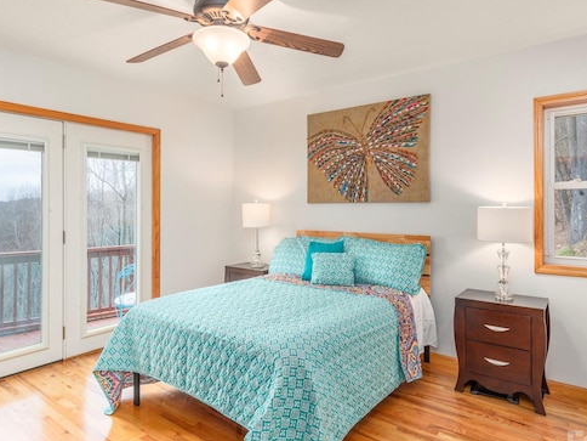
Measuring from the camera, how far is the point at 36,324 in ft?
10.9

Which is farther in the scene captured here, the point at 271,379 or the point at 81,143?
the point at 81,143

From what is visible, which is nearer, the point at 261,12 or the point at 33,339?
the point at 261,12

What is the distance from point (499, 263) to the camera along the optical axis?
299 cm

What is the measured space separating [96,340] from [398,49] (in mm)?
3681

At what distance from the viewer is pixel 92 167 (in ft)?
11.9

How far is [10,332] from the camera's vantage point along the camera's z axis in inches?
125

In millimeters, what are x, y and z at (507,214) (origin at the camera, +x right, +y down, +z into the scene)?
(1469, -43, 2621)

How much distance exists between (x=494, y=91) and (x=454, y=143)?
49 centimetres

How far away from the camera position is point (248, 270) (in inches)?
163

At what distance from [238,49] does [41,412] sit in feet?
8.56

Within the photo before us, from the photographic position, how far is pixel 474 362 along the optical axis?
2735 mm

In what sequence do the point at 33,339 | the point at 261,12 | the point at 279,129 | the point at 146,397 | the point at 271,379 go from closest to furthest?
the point at 271,379 < the point at 261,12 < the point at 146,397 < the point at 33,339 < the point at 279,129

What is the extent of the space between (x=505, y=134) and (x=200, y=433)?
118 inches

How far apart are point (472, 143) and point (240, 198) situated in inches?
108

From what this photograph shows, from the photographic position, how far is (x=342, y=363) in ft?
6.87

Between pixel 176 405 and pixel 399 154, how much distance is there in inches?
105

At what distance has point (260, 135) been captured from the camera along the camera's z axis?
4.60m

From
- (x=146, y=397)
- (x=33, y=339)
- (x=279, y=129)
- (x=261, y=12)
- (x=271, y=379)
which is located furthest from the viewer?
(x=279, y=129)

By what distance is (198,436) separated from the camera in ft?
7.62

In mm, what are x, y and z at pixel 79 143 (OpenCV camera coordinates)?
(-1907, -686, 3504)

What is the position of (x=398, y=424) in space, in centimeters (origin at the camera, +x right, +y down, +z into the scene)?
(65, 126, 242)

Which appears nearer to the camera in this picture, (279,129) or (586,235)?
(586,235)
